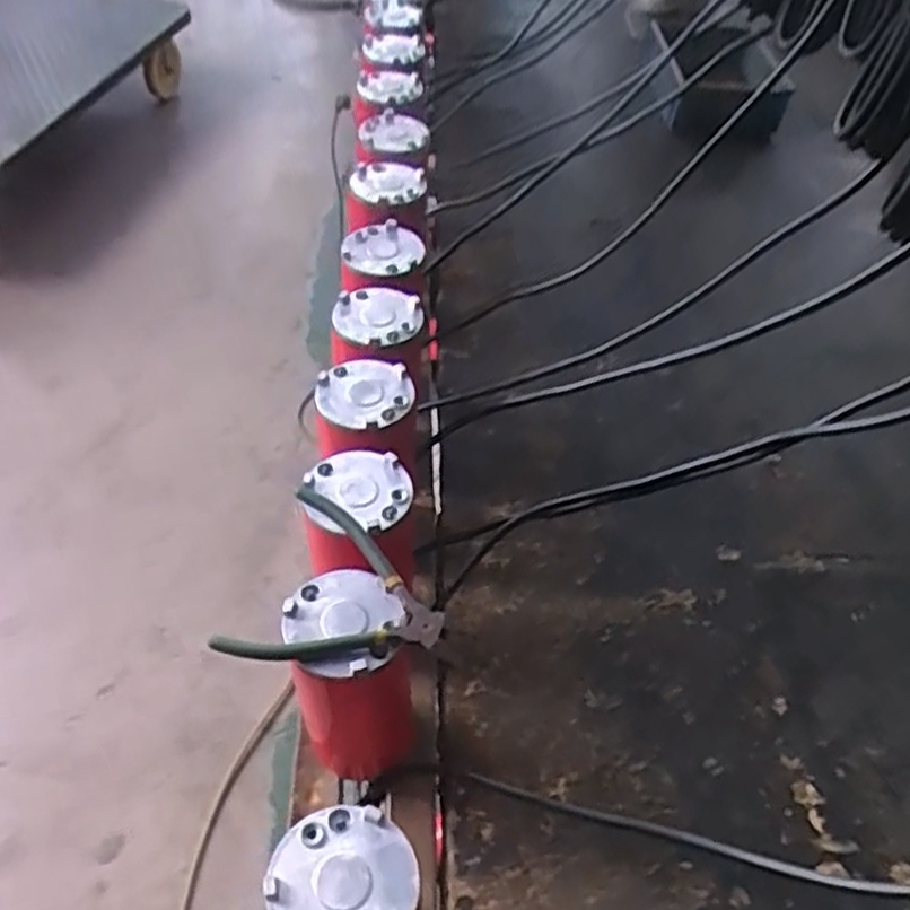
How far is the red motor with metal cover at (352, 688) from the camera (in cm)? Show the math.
Edge pixels: (327, 572), (376, 777)
True span parallel to the image plane ≈ 14.6 cm
Apparent span = sqrt((376 - 327)^2 + (777 - 572)^2) = 211 px
Focal length ≈ 820 px
Depth = focal length * true span / apparent span = 820 * 14.6 / 211 = 56.7 cm
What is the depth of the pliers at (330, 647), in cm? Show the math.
Edge pixels: (207, 643), (444, 615)
True span parallel to the image plane ≈ 15.0 cm
Apparent span = sqrt((444 - 207)^2 + (643 - 615)^2) = 239 px
Depth = focal length * true span / apparent span = 820 * 15.0 / 239 = 51.5 cm
